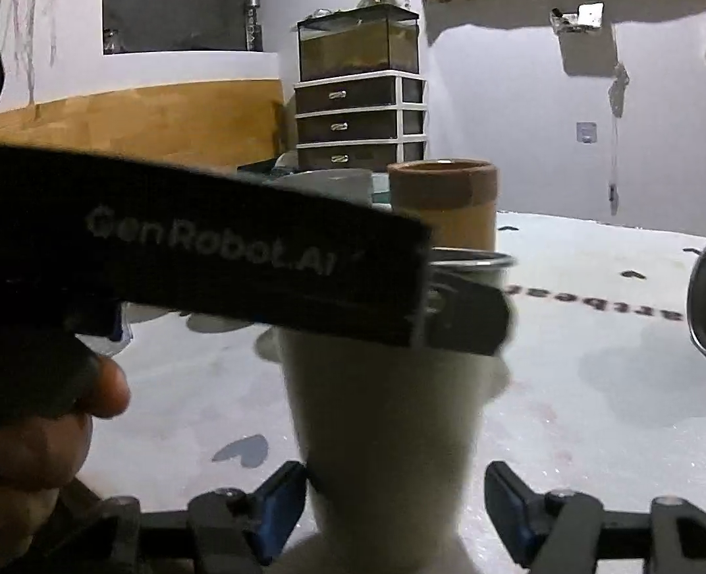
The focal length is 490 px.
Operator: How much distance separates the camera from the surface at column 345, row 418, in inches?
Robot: Maybe 4.8 inches.
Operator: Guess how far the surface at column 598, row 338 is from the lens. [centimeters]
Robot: It's 31.7 centimeters away.
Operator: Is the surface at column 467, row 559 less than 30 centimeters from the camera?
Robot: yes
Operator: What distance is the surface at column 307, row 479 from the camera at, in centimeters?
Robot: Estimated at 13.9 centimeters.
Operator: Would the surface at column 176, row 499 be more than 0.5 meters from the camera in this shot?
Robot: no
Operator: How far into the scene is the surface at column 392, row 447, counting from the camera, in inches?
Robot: Its depth is about 4.8 inches.
